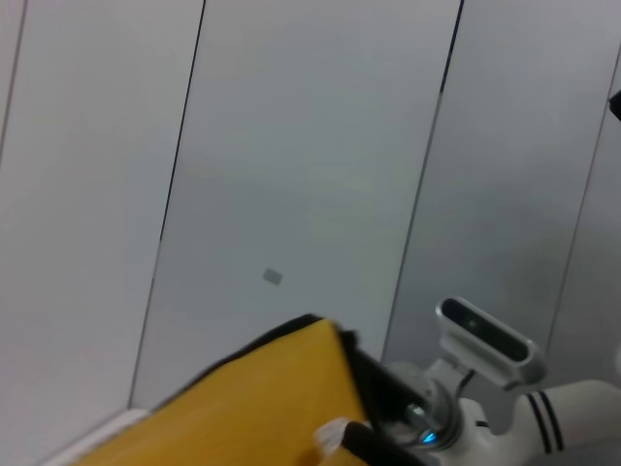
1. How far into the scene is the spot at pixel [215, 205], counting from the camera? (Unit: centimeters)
92
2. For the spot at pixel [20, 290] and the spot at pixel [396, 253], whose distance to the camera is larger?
spot at pixel [396, 253]
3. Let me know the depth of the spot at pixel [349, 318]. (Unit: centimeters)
93
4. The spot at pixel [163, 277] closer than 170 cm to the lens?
yes
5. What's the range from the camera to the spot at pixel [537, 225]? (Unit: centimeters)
92
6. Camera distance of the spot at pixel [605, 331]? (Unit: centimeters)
94
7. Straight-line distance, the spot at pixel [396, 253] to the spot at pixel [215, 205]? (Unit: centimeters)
29
